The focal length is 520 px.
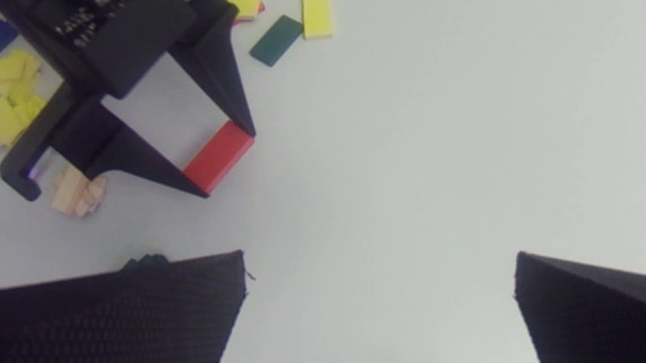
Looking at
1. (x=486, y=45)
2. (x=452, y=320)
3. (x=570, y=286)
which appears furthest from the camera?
(x=486, y=45)

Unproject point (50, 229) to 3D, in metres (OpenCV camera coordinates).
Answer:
(-0.205, 0.040, 0.349)

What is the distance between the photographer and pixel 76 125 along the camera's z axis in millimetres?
210

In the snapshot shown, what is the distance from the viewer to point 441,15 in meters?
0.376

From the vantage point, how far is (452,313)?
0.300 metres

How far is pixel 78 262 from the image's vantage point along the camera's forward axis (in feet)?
1.107

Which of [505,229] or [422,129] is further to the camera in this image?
[422,129]

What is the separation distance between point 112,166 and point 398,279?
7.02 inches

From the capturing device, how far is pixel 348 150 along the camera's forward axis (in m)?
0.344

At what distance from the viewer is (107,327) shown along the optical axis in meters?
0.068

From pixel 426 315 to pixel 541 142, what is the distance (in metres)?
0.141

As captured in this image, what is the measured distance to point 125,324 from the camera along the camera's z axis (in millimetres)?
72

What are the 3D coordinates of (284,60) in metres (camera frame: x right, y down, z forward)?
(-0.030, -0.089, 0.376)

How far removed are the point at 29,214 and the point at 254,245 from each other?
18.6 cm

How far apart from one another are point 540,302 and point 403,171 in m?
0.244

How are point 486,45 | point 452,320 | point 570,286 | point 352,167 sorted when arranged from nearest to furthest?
1. point 570,286
2. point 452,320
3. point 352,167
4. point 486,45

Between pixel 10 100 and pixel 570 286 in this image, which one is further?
pixel 10 100

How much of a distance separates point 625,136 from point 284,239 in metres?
0.248

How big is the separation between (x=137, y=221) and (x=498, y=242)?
0.790ft

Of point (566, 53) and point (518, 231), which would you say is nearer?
point (518, 231)

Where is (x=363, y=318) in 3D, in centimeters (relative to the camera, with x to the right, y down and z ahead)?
(2.3, 8.3, 30.5)

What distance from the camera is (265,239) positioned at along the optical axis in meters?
0.329

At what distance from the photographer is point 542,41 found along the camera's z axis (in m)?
0.359
